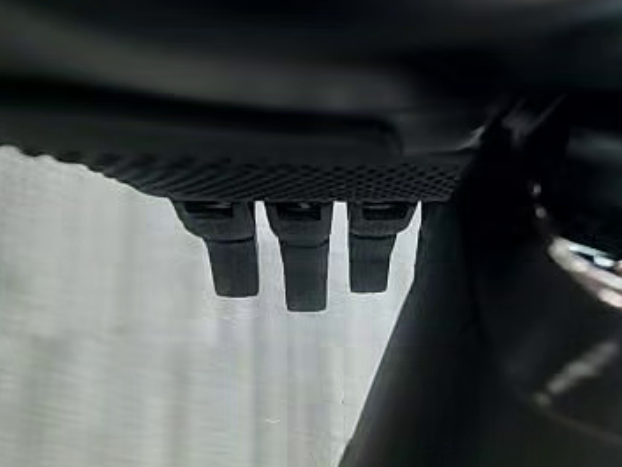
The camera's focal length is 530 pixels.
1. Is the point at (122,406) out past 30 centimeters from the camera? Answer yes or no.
Yes
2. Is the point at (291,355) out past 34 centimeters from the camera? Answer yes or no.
Yes
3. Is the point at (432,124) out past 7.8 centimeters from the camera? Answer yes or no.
No
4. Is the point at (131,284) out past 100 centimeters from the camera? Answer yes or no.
No
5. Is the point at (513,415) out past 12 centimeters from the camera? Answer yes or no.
No
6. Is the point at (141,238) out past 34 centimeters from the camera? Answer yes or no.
Yes
